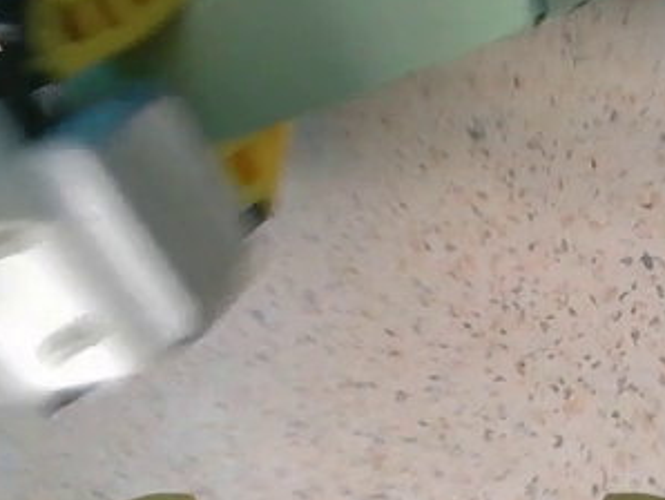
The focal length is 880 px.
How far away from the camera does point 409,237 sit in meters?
0.302

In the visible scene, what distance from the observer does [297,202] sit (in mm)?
336

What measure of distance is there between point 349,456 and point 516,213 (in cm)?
10.5

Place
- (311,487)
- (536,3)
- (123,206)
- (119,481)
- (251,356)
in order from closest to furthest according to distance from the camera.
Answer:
(123,206)
(536,3)
(311,487)
(251,356)
(119,481)

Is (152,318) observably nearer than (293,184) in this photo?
Yes

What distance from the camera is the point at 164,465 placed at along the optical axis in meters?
0.372

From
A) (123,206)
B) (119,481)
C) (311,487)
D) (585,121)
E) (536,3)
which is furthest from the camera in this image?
(119,481)

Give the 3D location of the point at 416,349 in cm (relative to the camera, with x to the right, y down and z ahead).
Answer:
(2.9, 3.3, 29.7)

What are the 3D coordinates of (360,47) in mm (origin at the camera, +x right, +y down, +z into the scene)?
(7, -47, 201)

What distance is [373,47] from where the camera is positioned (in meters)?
0.199

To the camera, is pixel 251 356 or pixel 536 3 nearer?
pixel 536 3

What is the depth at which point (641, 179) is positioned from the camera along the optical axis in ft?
0.824

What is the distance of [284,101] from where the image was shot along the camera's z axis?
21.6cm

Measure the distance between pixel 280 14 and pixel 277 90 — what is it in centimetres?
1.9

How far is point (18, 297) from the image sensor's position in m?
0.147

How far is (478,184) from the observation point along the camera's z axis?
286 mm

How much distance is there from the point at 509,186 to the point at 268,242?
106 mm

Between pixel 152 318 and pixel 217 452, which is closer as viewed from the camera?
pixel 152 318

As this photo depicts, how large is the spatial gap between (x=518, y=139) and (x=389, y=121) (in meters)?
0.053

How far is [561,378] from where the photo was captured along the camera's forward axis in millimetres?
263

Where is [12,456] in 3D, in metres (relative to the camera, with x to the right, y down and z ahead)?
(-0.157, 0.101, 0.443)

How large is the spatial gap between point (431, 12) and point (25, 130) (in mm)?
92

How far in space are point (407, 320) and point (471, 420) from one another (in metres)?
0.041
